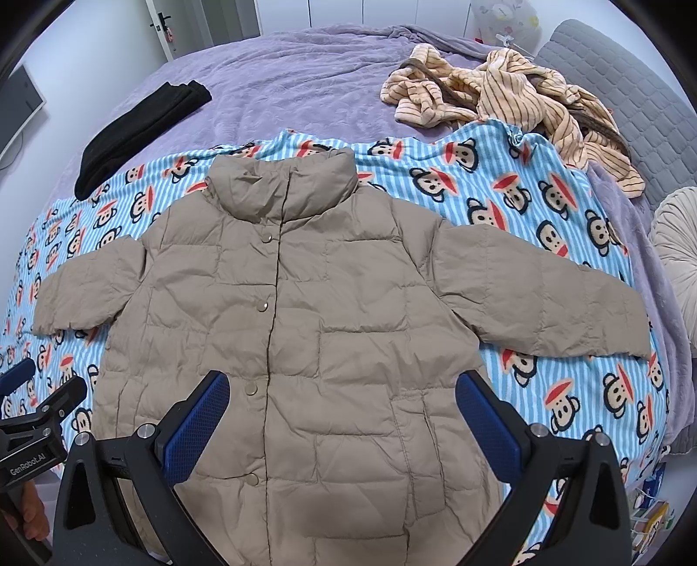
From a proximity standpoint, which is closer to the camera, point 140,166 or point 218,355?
point 218,355

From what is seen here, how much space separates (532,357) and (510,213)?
235 millimetres

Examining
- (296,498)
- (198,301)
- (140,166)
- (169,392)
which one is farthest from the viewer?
(140,166)

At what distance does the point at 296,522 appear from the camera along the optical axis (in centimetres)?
20.6

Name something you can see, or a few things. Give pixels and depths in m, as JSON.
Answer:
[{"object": "crumpled striped orange garment", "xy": [514, 100], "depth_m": 0.319}]

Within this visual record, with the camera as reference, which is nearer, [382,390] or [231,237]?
[382,390]

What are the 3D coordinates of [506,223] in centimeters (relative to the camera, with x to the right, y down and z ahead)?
(26.8, -11.9, 36.2)

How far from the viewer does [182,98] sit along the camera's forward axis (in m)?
0.488

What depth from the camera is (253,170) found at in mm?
373

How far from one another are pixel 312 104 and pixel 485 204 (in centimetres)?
47.5

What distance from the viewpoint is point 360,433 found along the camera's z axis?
9.92 inches

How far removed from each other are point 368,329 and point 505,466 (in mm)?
249

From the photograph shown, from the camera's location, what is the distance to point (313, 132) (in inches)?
19.36

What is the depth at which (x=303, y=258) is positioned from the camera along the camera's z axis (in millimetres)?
357

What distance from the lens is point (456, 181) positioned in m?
0.388

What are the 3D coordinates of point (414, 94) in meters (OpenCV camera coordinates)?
(0.164, -0.450, 0.451)

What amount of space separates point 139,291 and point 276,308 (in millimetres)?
222

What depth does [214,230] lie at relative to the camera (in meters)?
0.357
